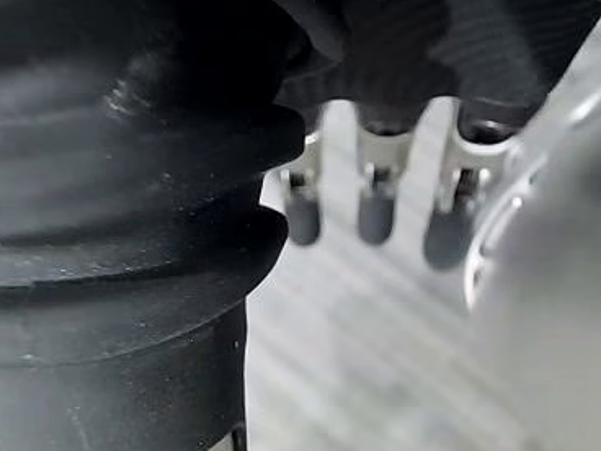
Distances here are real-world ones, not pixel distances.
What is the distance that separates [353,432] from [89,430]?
633 millimetres

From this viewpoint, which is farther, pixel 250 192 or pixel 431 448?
pixel 431 448

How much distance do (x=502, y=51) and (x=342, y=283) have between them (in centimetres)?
54.6

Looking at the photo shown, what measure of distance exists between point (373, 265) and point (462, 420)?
232mm

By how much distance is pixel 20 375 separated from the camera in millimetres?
59

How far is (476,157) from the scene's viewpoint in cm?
12.6

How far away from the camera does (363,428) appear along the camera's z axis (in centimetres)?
63.1

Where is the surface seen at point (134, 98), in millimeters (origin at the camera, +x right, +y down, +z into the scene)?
(-16, -12, 51)

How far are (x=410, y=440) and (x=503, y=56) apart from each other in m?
0.629

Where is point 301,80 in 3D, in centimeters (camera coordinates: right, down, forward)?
(0.0, -2.4, 8.9)

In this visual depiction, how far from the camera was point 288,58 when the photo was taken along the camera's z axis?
66 mm

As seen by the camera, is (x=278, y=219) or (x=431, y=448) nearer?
(x=278, y=219)

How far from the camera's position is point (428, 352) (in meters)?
0.599

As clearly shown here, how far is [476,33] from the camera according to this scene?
0.253 feet

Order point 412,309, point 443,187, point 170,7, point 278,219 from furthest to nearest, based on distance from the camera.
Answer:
1. point 412,309
2. point 443,187
3. point 278,219
4. point 170,7

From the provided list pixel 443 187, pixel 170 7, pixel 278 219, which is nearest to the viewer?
pixel 170 7

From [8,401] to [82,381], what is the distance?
10mm

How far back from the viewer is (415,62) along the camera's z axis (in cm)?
8.6

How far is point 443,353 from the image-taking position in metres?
0.593

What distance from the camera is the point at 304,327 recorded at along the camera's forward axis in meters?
0.639

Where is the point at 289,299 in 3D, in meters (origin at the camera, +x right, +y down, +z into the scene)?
(-0.014, 0.098, 0.638)

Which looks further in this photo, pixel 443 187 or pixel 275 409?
pixel 275 409
